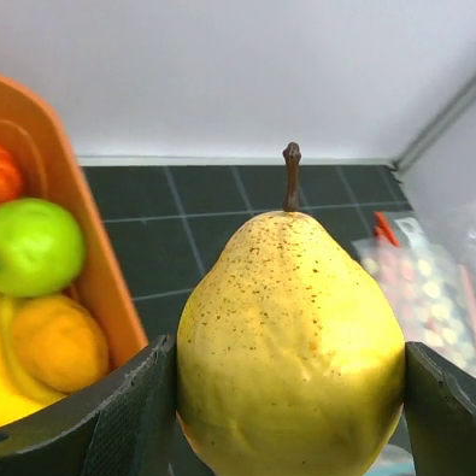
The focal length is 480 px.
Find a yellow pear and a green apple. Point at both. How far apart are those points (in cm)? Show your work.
Yellow pear: at (291, 340), depth ≈ 11.3 cm
Green apple: at (28, 247), depth ≈ 35.3 cm
Gap in the image plane ≈ 20.9 cm
Depth gap = 35.3 − 11.3 = 24.0 cm
Straight-line distance = √(gap in the image plane² + depth gap²) = √(20.9² + 24.0²) = 31.8 cm
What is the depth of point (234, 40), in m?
0.543
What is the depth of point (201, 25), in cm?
50.9
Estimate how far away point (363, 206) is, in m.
0.817
